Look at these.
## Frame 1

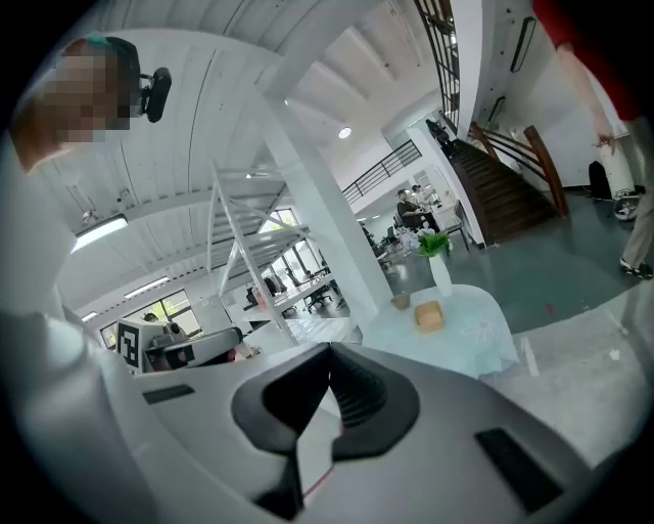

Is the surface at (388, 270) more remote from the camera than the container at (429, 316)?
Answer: yes
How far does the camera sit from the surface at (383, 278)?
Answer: I'd say 1.01 m.
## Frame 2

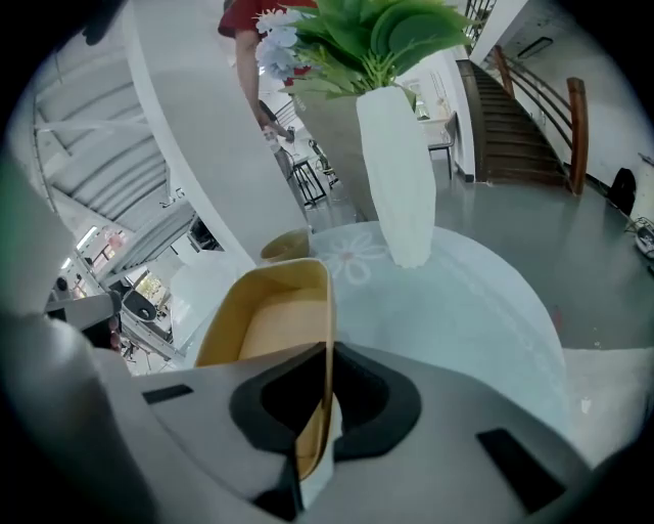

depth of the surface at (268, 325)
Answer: Its depth is about 0.15 m.
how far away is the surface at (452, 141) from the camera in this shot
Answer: Approximately 1.21 m.
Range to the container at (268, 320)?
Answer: Roughly 0.16 m.
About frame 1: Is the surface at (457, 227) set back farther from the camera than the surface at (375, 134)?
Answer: no
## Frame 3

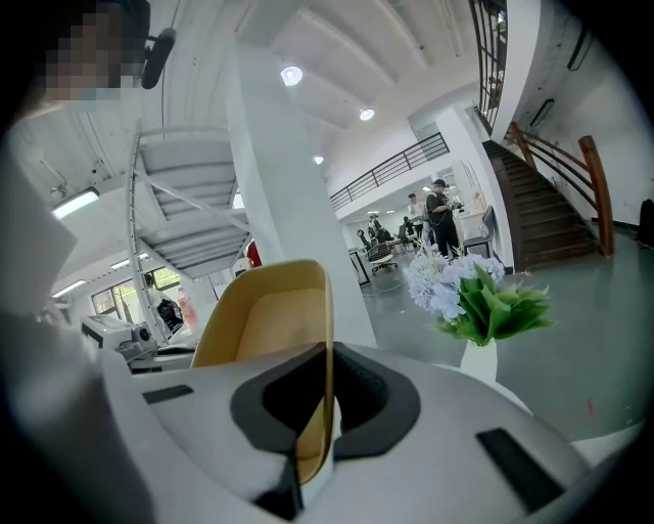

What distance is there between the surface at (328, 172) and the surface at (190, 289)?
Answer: Around 5.98 m, point to point.
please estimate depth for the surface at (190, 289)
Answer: The camera is 3.22 m from the surface at (190, 289).
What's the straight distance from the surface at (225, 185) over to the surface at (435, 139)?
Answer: Somewhere around 5.20 m.
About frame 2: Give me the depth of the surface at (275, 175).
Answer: 0.43 m from the camera.
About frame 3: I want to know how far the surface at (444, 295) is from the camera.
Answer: It's 0.17 m away.
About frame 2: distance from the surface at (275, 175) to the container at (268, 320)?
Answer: Around 0.45 m, point to point.
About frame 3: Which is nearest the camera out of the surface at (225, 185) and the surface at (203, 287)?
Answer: The surface at (225, 185).
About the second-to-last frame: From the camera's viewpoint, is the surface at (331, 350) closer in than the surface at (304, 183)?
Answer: yes
